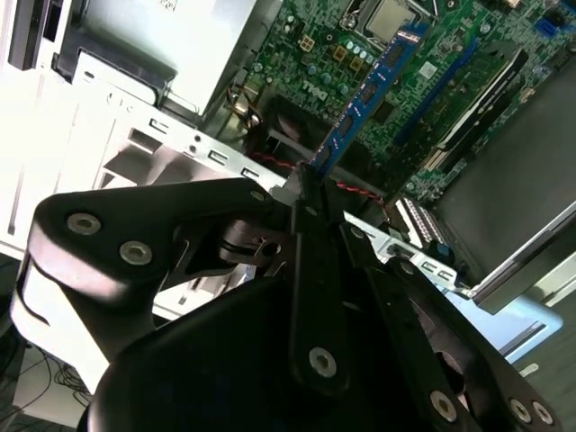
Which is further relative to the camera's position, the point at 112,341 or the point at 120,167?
the point at 120,167

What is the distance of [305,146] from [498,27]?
0.225 metres

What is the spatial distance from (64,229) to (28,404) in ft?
8.114

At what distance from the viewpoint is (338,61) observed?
0.328 metres

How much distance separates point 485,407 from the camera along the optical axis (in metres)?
0.086

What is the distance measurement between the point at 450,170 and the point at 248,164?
25.8 centimetres

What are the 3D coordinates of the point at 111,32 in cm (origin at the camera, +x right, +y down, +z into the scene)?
(-9.6, -9.9, 19.3)

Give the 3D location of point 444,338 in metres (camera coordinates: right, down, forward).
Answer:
(0.046, 0.037, 0.104)

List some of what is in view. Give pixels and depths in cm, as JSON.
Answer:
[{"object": "ram", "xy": [365, 94], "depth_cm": 15.2}, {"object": "green motherboard", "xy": [468, 55], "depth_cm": 31.0}]

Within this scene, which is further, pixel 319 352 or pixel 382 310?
pixel 382 310

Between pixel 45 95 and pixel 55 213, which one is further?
pixel 45 95

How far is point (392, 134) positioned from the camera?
36.3 centimetres

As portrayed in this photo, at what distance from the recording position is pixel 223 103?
29.2cm

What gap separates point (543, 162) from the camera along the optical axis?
0.295 metres

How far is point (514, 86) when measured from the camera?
0.332m

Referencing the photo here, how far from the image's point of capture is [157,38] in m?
0.194

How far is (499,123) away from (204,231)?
1.177 ft

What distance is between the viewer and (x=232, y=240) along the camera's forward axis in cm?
11.1
